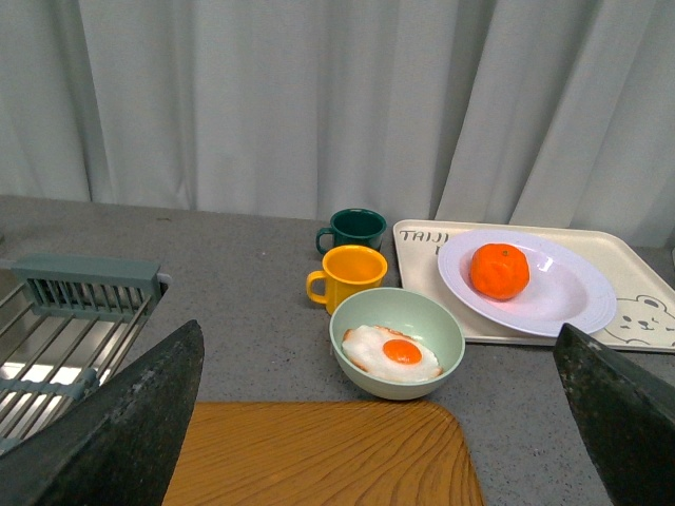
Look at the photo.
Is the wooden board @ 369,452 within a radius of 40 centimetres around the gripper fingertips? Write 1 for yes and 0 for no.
1
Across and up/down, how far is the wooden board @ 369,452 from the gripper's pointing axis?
right 1.8 centimetres, down 25.4 centimetres
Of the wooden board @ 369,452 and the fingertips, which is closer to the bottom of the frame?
the wooden board @ 369,452
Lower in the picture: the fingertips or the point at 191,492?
the point at 191,492
